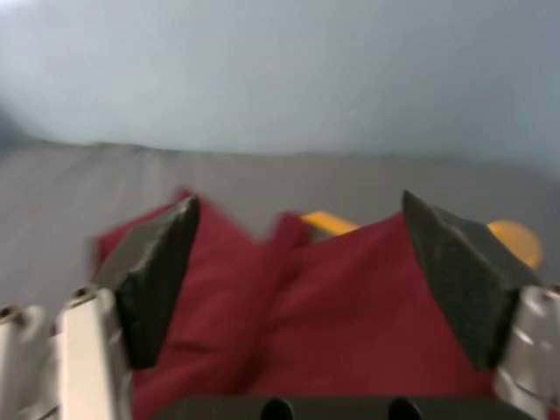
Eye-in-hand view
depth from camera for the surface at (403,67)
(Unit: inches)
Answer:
18.3
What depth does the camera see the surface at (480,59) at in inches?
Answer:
16.4
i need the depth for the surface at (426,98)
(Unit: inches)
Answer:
18.6
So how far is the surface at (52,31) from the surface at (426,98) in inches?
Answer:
36.3
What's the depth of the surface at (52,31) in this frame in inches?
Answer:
29.5
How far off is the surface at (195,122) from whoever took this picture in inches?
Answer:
28.1
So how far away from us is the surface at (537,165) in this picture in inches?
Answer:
17.0
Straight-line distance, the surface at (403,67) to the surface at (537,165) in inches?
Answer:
9.2
